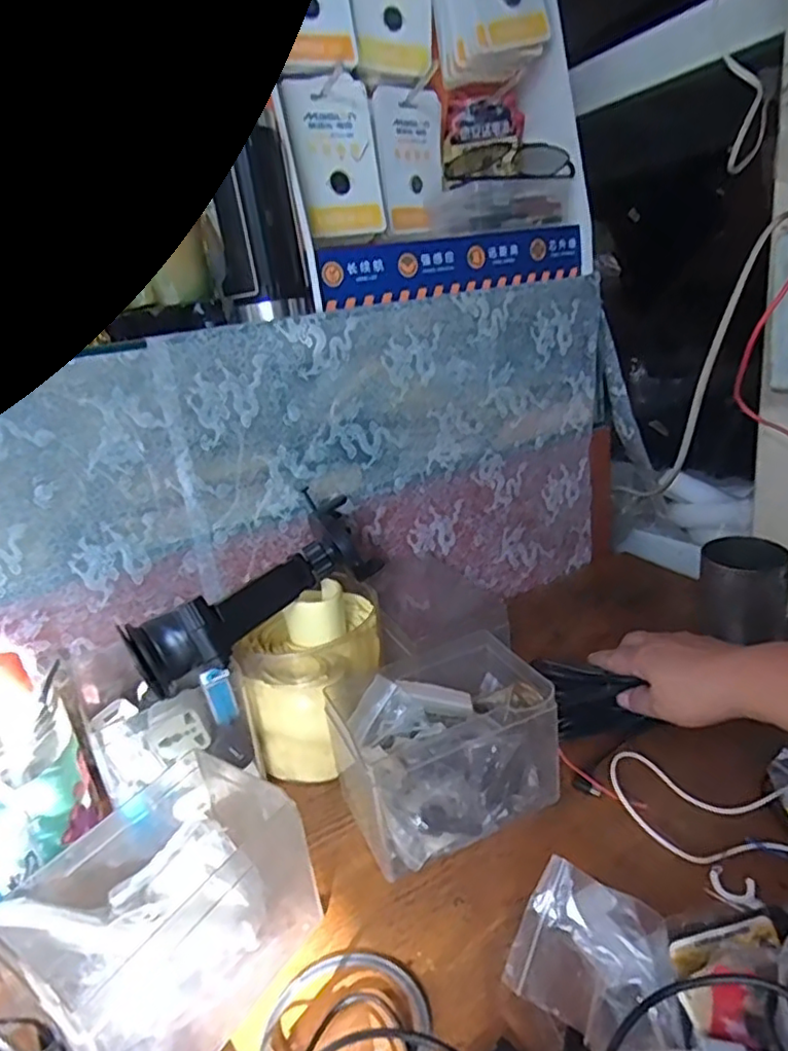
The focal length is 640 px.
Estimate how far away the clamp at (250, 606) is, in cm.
47.7
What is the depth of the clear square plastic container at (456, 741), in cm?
45.9
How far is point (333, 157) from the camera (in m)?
0.57
